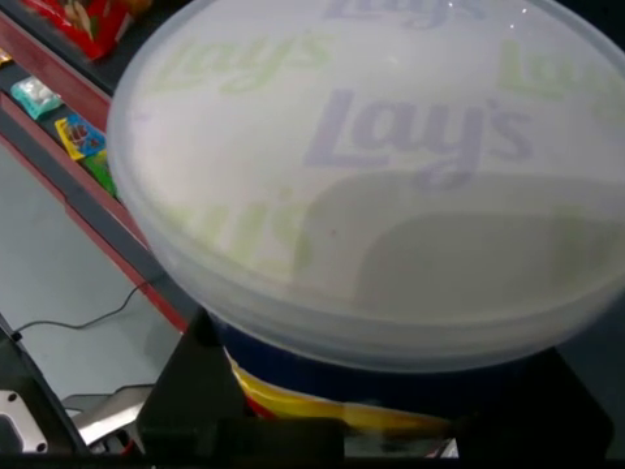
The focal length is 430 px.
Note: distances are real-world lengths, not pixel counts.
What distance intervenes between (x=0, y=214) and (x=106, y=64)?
131.2cm

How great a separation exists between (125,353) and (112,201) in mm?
550

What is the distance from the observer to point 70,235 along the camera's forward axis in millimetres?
1402

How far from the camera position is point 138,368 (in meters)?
1.20

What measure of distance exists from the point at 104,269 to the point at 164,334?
0.31m

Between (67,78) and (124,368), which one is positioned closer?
(67,78)

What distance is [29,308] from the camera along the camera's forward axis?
4.279 feet

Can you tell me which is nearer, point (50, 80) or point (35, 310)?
point (50, 80)

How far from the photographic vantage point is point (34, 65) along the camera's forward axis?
47.4 centimetres

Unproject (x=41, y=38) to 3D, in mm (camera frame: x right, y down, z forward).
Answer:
(-293, -212, 464)

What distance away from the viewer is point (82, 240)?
1.39 meters

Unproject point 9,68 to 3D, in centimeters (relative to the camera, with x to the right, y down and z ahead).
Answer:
(-73.5, -40.4, 104.4)

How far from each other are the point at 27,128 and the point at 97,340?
0.61 m

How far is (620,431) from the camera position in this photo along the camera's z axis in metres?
0.26

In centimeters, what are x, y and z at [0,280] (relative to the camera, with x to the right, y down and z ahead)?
(-97.5, 14.5, 134.3)

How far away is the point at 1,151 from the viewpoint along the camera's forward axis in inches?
61.33

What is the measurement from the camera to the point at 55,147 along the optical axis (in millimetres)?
942

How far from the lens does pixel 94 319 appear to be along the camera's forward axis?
1275mm

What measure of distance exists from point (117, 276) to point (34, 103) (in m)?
0.56

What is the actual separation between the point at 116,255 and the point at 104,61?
958 mm

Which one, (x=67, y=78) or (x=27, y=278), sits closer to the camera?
(x=67, y=78)
